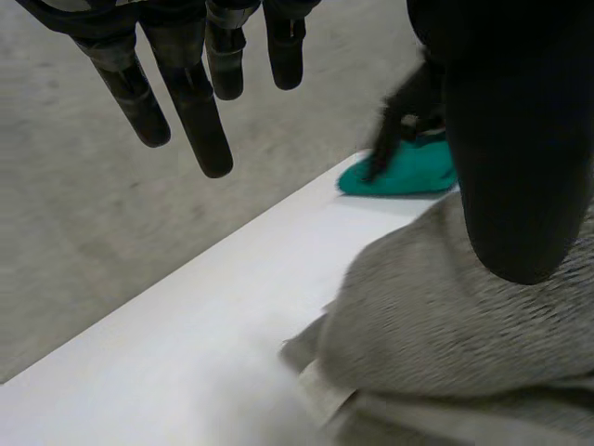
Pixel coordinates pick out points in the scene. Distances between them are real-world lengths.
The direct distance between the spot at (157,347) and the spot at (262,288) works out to 0.143m.
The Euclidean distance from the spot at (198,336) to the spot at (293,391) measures 0.173m.
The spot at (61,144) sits 0.557m from the camera.
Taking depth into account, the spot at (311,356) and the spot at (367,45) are 0.846m apart.
